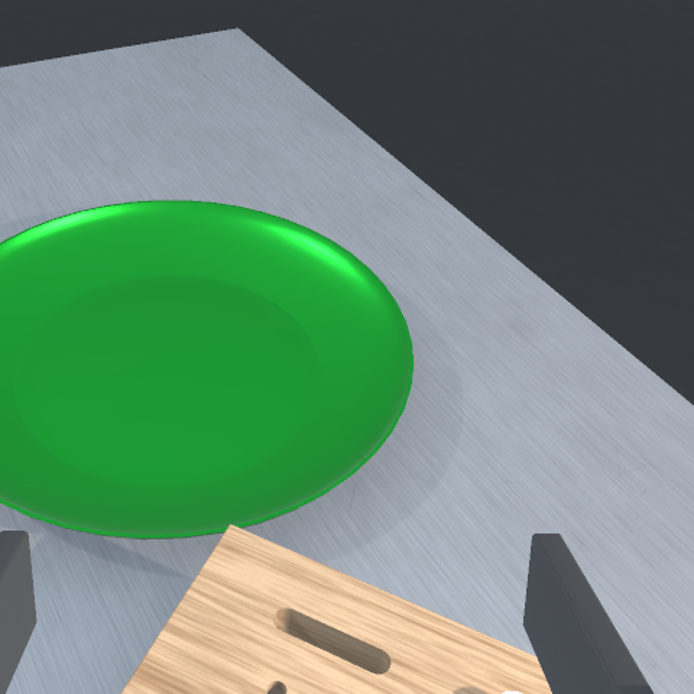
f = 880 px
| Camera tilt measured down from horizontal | 42° |
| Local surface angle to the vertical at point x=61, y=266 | 67° |
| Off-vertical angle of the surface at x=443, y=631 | 90° |
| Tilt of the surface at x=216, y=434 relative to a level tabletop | 0° |
